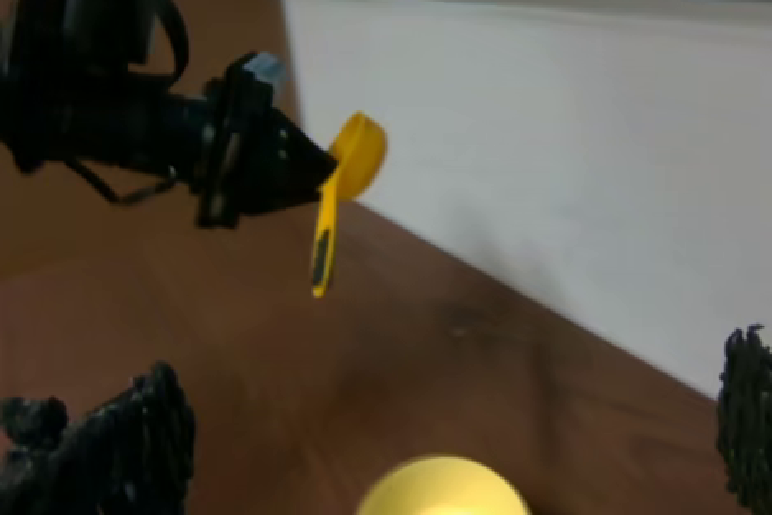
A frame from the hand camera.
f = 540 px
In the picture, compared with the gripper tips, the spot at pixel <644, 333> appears higher.
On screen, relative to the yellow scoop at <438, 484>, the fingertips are higher.
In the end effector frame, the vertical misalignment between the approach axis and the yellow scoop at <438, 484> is 282 mm down.
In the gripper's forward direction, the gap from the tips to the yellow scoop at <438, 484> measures 211 mm.
